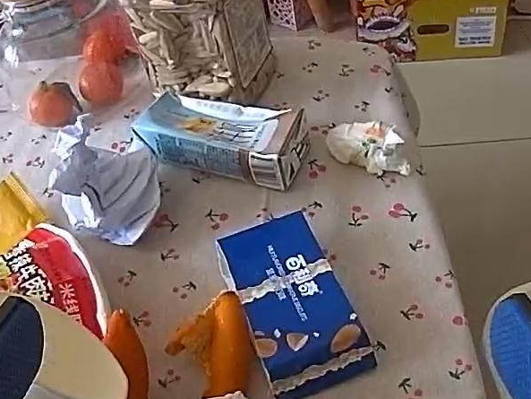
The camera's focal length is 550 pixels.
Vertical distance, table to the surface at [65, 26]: 8.7 cm
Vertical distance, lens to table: 28.1 cm
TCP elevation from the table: 16.7 cm
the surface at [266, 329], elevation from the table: 2.2 cm
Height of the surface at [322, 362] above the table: 1.6 cm
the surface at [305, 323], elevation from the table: 2.2 cm
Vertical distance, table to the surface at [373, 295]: 0.0 cm
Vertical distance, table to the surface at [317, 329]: 2.2 cm
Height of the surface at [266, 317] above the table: 2.2 cm
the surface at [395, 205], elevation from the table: 0.0 cm
